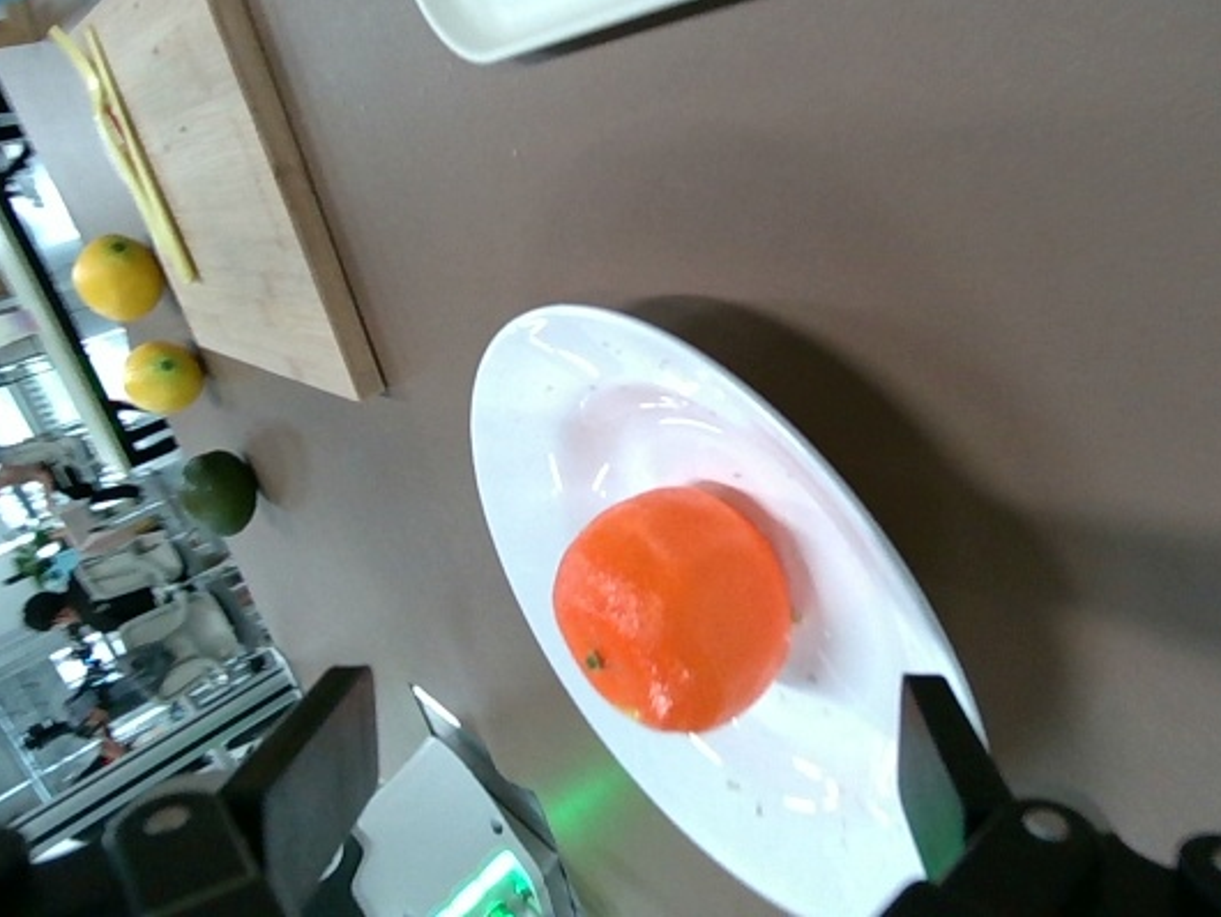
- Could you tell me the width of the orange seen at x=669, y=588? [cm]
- That'd be about 6.6 cm.
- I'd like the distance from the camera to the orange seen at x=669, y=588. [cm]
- I'd say 24.0 cm.
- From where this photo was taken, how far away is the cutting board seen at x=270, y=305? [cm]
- The cutting board seen at x=270, y=305 sits about 52.1 cm away.
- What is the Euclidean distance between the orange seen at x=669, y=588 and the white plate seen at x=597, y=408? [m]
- Looks like 0.076 m.
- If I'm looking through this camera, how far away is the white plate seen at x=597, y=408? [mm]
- Estimated at 294 mm.
